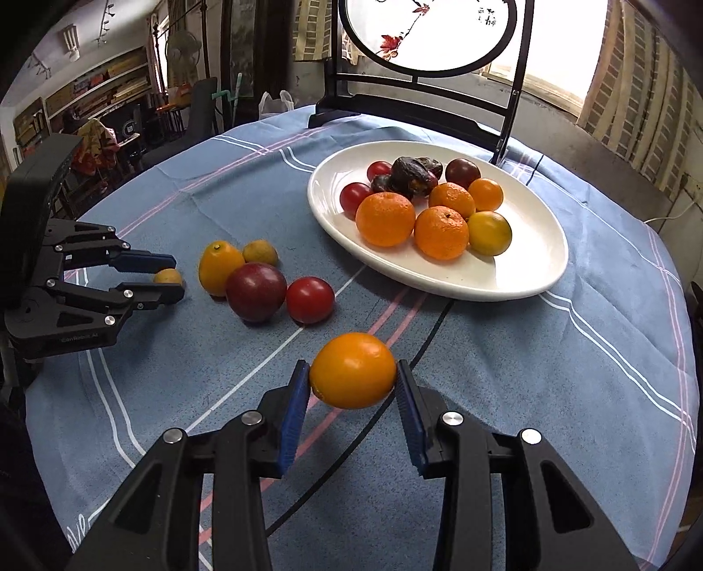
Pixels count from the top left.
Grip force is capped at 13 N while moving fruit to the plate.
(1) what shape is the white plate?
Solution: Oval or round
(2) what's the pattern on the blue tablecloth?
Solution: White, pink and black lines
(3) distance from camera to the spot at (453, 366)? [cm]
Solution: Approx. 15.2 centimeters.
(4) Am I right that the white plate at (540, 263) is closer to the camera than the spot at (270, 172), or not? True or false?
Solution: True.
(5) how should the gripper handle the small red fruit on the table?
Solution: Grip it gently with low force so the skin doesn't split.
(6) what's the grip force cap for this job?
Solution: The grip force cap is 13 N.
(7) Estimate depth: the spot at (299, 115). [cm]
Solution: Approx. 47.1 centimeters.
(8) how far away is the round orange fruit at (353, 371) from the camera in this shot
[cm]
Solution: Approx. 10.8 centimeters.
